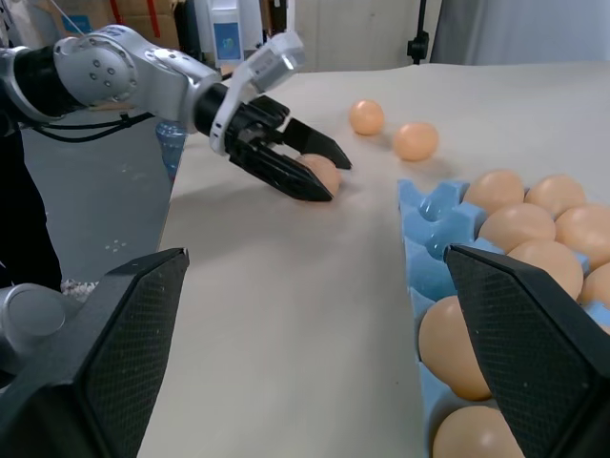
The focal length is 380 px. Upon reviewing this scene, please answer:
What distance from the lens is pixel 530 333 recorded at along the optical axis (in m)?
0.068

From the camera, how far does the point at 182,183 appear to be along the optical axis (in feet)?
1.264

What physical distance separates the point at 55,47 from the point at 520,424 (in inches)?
15.67

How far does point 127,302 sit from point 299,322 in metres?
0.183

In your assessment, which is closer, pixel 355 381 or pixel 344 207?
pixel 355 381

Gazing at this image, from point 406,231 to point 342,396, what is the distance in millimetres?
127

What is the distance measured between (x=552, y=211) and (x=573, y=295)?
0.097 meters

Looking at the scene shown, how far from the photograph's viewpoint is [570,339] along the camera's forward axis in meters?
0.060

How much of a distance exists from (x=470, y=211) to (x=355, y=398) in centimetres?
16.2

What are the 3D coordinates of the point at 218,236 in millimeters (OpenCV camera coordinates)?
(-67, 7, 315)

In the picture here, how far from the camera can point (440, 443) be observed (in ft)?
0.511

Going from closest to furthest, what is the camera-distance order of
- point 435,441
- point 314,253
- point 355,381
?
point 435,441 → point 355,381 → point 314,253

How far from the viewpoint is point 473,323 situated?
90 mm

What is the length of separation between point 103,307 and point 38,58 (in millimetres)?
353

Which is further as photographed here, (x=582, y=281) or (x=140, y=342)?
(x=582, y=281)

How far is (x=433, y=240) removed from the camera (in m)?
0.281

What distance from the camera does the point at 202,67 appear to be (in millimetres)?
339

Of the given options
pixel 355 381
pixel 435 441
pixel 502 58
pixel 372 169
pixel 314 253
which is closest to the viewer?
pixel 435 441

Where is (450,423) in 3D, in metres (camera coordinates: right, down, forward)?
(0.065, 0.084, 0.159)

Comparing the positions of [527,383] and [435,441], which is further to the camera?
[435,441]

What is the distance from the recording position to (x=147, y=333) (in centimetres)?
7.5

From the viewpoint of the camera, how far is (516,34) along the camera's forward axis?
3.654ft

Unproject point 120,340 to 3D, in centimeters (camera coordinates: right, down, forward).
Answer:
(-3.1, 1.9, 6.4)
